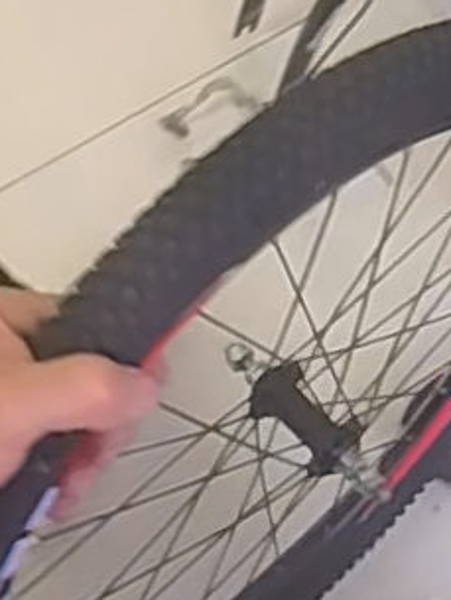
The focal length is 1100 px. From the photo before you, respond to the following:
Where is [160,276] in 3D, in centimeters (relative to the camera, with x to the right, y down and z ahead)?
(-2.5, -0.9, 42.8)

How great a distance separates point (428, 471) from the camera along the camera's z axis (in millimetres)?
873

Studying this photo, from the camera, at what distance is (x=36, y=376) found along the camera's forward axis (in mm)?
419

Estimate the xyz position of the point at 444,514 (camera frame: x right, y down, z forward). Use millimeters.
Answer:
(202, 196, 1027)

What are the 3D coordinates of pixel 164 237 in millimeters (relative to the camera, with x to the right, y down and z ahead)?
(-24, -25, 430)

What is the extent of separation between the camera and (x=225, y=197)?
0.430 meters

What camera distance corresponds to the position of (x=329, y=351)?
0.679 meters

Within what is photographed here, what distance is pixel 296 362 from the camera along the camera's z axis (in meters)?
0.682

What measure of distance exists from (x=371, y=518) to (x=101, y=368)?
0.489 metres

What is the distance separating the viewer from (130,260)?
42.7cm

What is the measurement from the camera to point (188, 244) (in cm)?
43.0

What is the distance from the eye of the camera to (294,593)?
84.3 cm

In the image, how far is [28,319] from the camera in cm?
45.3
